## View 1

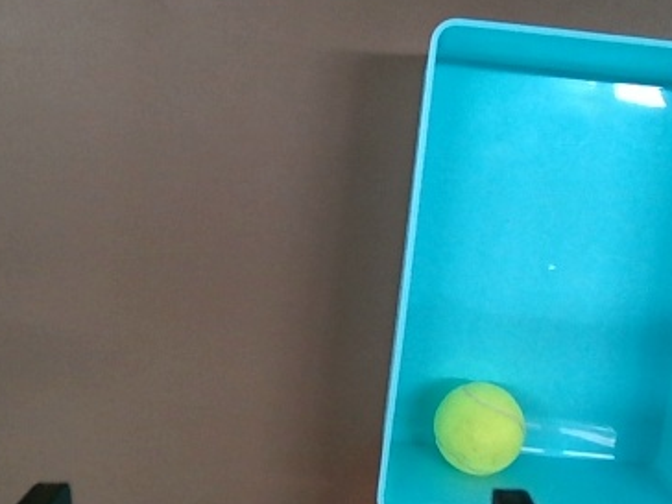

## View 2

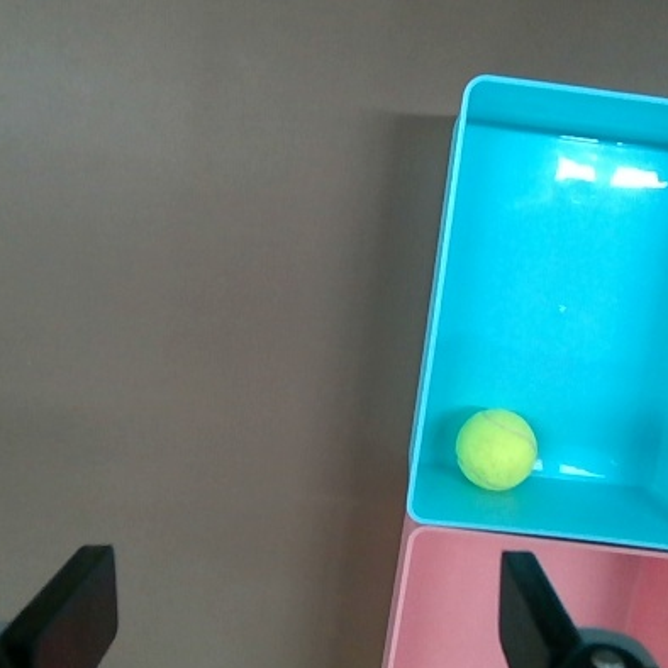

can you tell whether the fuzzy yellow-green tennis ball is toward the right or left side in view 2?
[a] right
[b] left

[a] right

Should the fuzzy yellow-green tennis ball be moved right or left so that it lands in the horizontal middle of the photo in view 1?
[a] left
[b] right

[a] left

